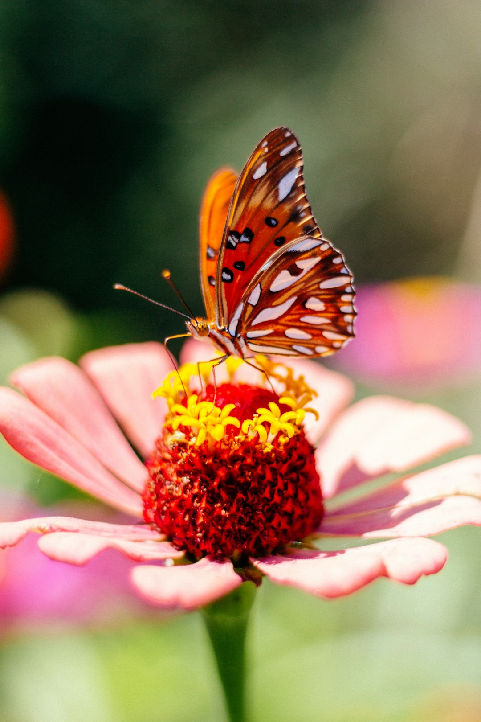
What's the distance between the orange and brown butterfly at <269, 262> and the pale pink petal at <356, 566>?
A. 11 cm
B. 7 cm
B
Depth-wise, the flower center at <233, 471> or the pale pink petal at <356, 566>: which comes first?
A. the flower center
B. the pale pink petal
B
How much farther from the camera is the point at <362, 605> than the point at <124, 370>?
A. 6 cm
B. 3 cm
B
So how far is the flower center at <233, 471> from the point at <354, 435>?
A. 3 cm
B. 9 cm
C. 2 cm
D. 5 cm
D
what is distance of the orange and brown butterfly at <269, 262> to the camera
A. 14 cm
B. 7 cm
C. 20 cm
D. 10 cm
C
How far from the camera would you say the point at <354, 435> is?
A. 68 cm
B. 23 cm
C. 119 cm
D. 39 cm
B
How far is the point at <228, 463> from me, looking through this camera?
A. 39 cm
B. 18 cm
B
